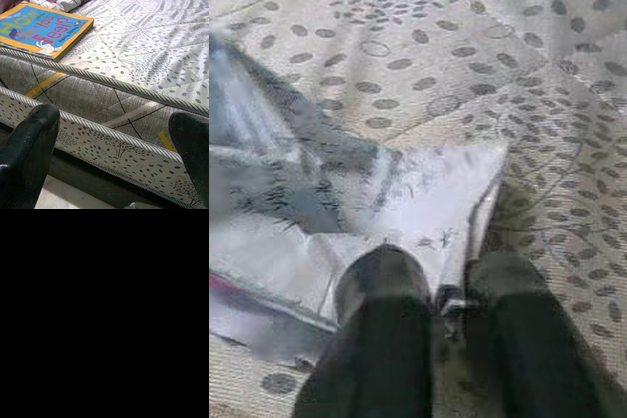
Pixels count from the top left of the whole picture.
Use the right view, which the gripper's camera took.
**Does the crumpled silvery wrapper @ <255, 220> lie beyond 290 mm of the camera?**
no

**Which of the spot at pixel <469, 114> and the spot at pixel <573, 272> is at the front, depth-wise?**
the spot at pixel <573, 272>

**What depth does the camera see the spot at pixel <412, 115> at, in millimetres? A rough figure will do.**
I'd say 174 mm.

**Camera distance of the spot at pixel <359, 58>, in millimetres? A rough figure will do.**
Depth: 194 mm.

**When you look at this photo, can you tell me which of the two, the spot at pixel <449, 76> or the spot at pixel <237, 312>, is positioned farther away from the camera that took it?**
The farther one is the spot at pixel <449, 76>.

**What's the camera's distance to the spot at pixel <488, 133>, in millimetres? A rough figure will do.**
Somewhere near 166 mm.

